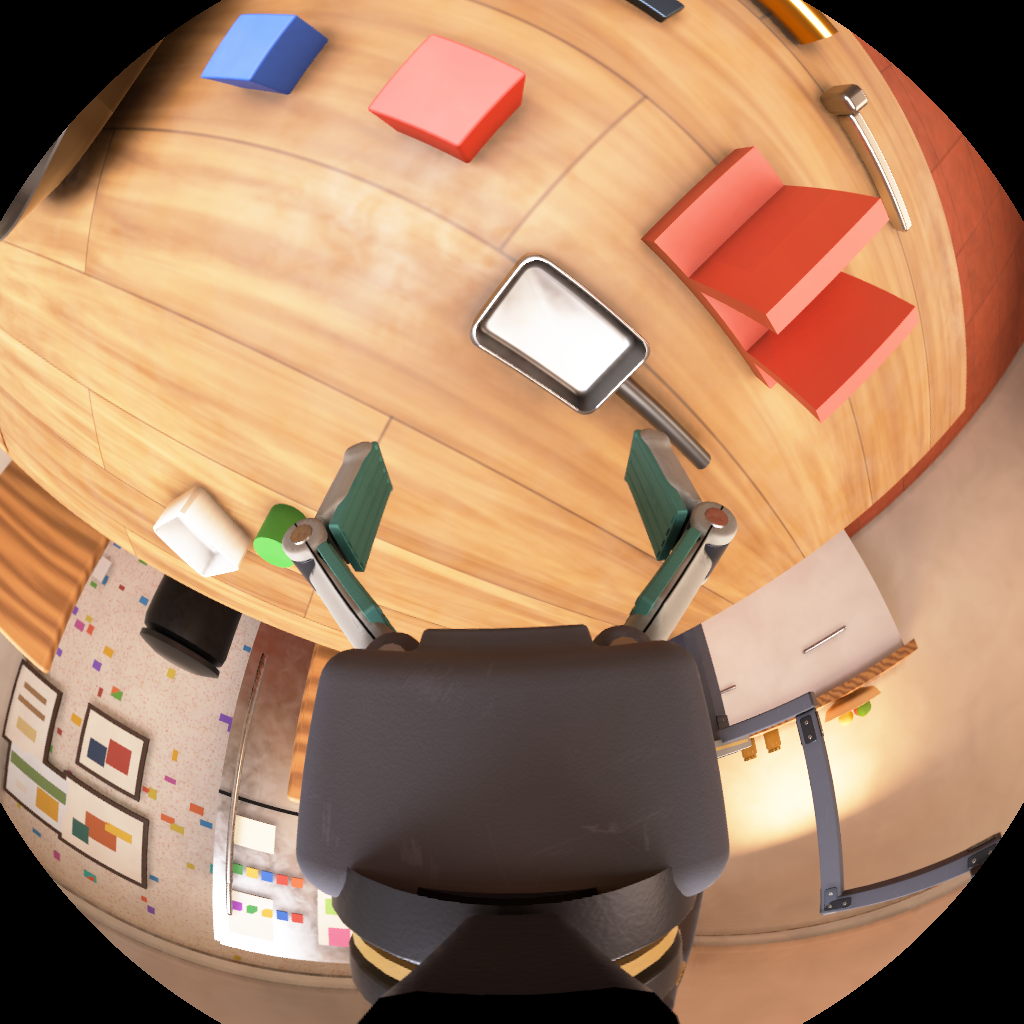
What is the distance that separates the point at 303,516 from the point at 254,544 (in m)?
0.060

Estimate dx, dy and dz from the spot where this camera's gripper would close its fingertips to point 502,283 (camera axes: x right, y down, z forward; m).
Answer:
(-0.003, -0.103, 0.031)

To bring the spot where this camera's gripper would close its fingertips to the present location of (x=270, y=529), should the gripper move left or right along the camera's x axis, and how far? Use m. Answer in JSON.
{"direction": "left", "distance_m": 0.227}

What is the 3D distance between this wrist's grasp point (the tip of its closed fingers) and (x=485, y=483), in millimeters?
163

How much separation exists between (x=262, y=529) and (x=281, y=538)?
2.5 cm

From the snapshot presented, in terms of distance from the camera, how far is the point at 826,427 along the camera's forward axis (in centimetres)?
24.4

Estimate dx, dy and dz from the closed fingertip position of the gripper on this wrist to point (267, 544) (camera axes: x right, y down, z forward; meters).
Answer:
(-0.231, 0.052, 0.148)

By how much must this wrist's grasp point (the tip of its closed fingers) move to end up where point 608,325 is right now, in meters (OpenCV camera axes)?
(0.063, -0.097, 0.063)

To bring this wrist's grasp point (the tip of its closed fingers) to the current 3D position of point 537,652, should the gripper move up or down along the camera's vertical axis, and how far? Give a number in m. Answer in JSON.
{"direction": "down", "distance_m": 0.046}

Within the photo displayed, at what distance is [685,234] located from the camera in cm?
13.6

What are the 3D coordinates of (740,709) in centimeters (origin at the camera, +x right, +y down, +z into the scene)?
(114.1, 98.6, 132.2)

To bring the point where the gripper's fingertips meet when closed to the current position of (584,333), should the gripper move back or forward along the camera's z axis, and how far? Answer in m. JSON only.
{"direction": "forward", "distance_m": 0.067}

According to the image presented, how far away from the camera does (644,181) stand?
129 mm

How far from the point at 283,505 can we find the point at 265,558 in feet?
0.191

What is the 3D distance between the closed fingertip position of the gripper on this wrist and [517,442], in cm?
13.6

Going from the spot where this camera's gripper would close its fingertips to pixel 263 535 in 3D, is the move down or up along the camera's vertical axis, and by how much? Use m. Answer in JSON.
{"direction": "down", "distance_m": 0.043}

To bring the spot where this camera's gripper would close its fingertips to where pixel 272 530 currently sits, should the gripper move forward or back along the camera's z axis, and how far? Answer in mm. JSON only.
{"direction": "forward", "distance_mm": 148}

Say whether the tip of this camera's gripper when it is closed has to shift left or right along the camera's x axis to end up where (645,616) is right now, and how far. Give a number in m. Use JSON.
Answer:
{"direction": "right", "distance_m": 0.034}

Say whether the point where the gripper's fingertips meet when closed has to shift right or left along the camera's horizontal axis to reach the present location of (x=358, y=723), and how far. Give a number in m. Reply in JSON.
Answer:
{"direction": "left", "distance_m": 0.022}

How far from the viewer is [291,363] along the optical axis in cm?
20.7
